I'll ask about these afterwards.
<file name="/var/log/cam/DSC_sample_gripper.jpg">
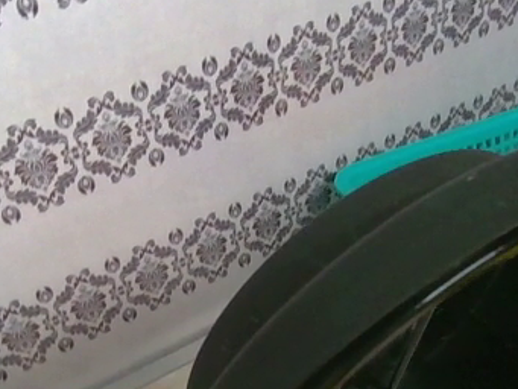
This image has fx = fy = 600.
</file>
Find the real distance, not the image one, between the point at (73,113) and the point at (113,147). About 42 millimetres.
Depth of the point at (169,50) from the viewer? About 445 millimetres.
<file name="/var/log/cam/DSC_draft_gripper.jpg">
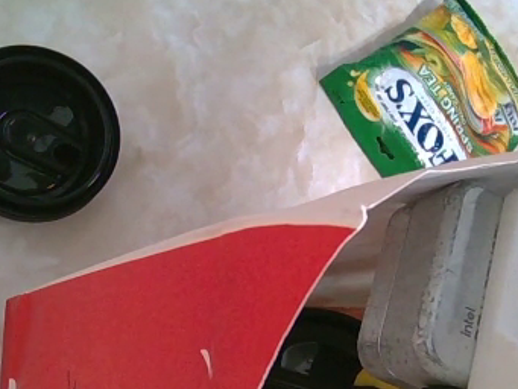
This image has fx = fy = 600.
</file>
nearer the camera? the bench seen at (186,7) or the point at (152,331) The point at (152,331).
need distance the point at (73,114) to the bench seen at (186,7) About 127 millimetres.
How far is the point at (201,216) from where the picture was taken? About 372 millimetres.
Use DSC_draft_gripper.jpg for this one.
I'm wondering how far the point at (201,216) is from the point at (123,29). About 130 millimetres.
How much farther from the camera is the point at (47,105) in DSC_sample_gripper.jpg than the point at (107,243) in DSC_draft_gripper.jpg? 70 millimetres.
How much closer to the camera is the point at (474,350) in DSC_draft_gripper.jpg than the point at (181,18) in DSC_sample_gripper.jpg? 333 millimetres.
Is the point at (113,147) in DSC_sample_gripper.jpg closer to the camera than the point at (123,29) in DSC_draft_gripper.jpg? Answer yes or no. No.
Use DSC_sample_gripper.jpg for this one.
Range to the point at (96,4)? About 404 millimetres.
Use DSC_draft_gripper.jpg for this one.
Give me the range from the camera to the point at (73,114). About 329 millimetres.
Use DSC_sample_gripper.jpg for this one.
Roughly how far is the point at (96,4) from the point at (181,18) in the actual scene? About 65 millimetres.
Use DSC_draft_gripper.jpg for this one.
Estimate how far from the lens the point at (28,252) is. About 319 millimetres.
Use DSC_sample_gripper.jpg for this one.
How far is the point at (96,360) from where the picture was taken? About 516 millimetres.
